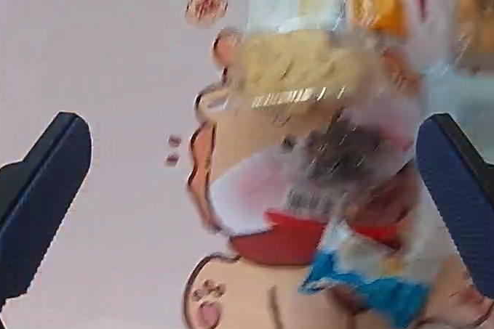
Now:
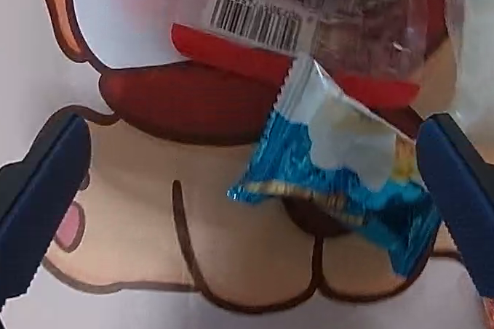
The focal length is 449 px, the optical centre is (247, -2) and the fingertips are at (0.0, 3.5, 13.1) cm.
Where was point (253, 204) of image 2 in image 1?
[311, 295]
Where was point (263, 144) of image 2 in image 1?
[313, 264]
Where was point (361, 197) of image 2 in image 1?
[363, 286]
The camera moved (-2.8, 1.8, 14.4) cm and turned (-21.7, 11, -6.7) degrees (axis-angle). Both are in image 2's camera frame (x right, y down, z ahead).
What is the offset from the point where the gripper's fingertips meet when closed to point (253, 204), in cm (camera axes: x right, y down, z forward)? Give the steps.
In image 1: (311, 295)
Lens distortion: too large to triangulate
Depth by eye ≈ 14.0 cm
Right of the camera ≈ 0.2 cm
Down from the camera ≈ 7.0 cm
Offset = (right, down, depth) - fingertips = (0.2, 7.0, 14.0) - (0.0, 3.5, 13.1) = (0.2, 3.5, 0.9) cm
Between the fingers? no
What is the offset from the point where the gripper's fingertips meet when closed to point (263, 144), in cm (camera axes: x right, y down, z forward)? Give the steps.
In image 1: (313, 264)
Lens distortion: too large to triangulate
Depth by eye ≈ 13.4 cm
Right of the camera = (x - centre x) · depth / focal length = (263 - 247) · 13.4 / 449 = 0.5 cm
Down from the camera = (y - centre y) · depth / focal length = (144 - (-2)) · 13.4 / 449 = 4.4 cm
Offset = (right, down, depth) - fingertips = (0.5, 4.4, 13.4) - (0.0, 3.5, 13.1) = (0.5, 0.9, 0.3) cm
Between the fingers? maybe
